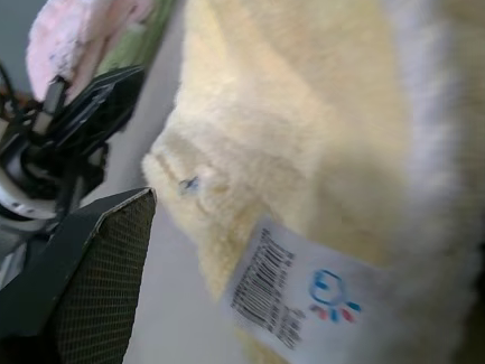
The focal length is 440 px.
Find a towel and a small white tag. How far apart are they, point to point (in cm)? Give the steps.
Towel: at (375, 48), depth: about 7.6 cm
Small white tag: at (298, 295), depth: about 8.6 cm
Gap in the image plane: about 4.7 cm
Depth gap = 8.6 - 7.6 = 1.0 cm
Distance = sqrt(gap in the image plane^2 + depth gap^2) = sqrt(4.7^2 + 1.0^2) = 4.8 cm
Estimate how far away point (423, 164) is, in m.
0.071
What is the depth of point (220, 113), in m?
0.133
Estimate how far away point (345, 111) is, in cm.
9.0
